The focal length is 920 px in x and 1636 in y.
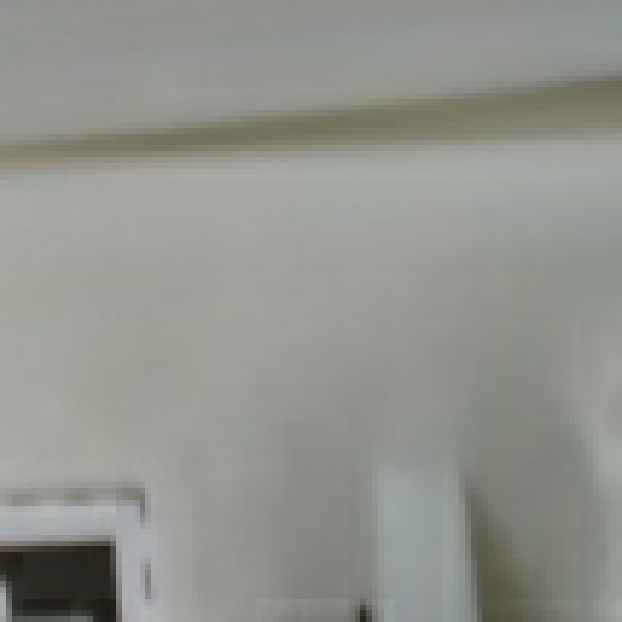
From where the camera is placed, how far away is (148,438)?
10.7cm

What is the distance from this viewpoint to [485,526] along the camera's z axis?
110mm

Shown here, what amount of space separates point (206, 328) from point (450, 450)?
0.096 feet

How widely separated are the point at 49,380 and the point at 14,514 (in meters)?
0.011

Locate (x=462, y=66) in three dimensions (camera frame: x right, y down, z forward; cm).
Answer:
(1.3, -1.2, 7.6)

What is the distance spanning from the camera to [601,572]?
4.38 inches

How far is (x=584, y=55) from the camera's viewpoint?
0.075 metres

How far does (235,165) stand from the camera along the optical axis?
0.324 feet

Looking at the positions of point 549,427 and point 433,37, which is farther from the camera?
point 549,427

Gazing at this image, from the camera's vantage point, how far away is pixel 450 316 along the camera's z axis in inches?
4.05

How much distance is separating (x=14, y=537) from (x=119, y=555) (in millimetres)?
12

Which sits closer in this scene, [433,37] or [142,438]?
[433,37]

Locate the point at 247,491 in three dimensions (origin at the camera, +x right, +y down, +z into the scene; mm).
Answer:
(-7, 12, 109)

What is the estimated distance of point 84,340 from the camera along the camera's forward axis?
104 mm

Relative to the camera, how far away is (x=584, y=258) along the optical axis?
0.101 m

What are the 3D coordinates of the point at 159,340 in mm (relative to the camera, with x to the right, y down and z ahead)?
(-17, 2, 104)

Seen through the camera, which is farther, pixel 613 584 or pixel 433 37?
pixel 613 584

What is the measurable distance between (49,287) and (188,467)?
0.064 feet

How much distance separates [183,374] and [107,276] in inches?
0.41

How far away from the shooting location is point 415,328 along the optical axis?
0.103 metres
